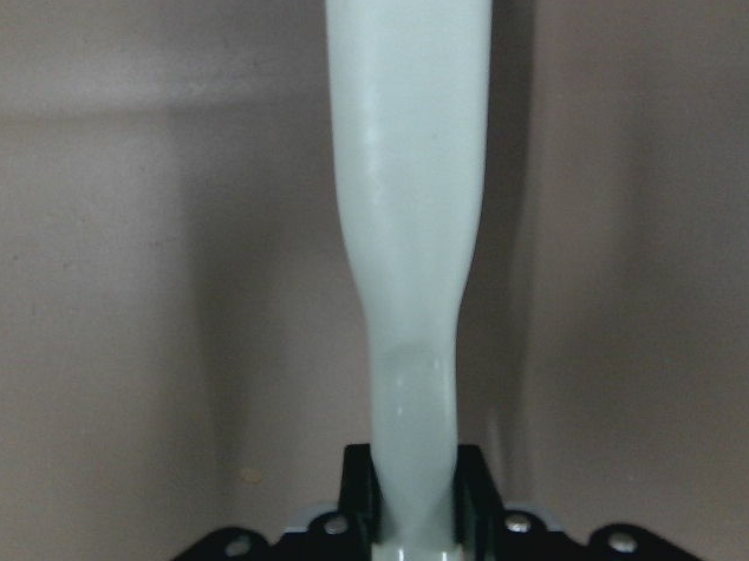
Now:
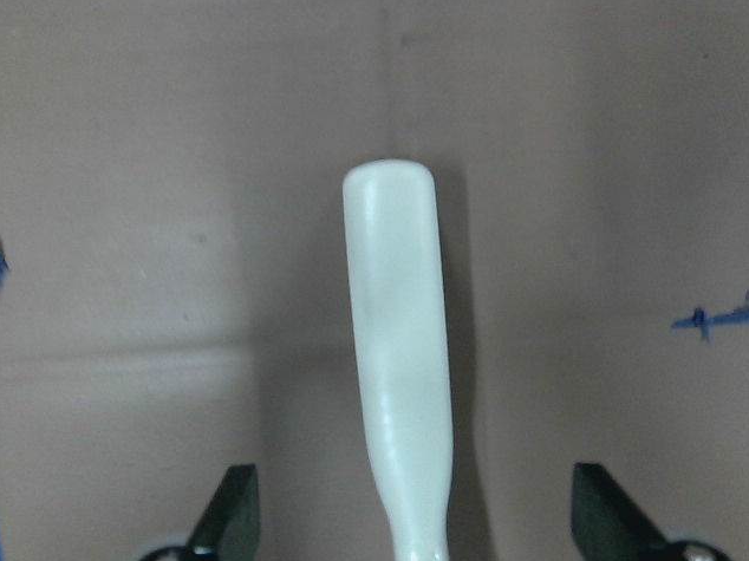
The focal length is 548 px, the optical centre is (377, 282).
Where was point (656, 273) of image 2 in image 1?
out of view
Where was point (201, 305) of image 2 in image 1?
[107, 26]
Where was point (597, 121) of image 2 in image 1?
out of view
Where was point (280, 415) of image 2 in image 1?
[226, 201]
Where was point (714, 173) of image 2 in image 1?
out of view
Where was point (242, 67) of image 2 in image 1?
out of view
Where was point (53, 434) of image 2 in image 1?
out of view
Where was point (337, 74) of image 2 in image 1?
out of view
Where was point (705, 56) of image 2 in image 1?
out of view
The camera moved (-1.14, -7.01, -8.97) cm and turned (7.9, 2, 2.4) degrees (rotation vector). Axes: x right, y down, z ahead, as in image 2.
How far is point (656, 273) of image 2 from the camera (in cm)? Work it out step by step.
In image 1: out of view, so can't triangulate
Depth by eye: about 28.4 cm
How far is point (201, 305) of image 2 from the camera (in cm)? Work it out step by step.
In image 1: (107, 26)
Lens distortion: small
Without the rotation = (107, 26) rotated by (-7.9, -2, -2.4) degrees = (89, 121)
Disparity in y = 121 - 305 = -184 px
Pixels from centre = 121 - 282 = -161 px
Depth = (focal length * move down - pixels from centre * move ahead) / disparity = (548 * (-7.01) - (-161) * (-8.97)) / (-184) = (-3841.48 - 1444.17) / (-184) = -5285.65 / (-184) = 28.7 cm
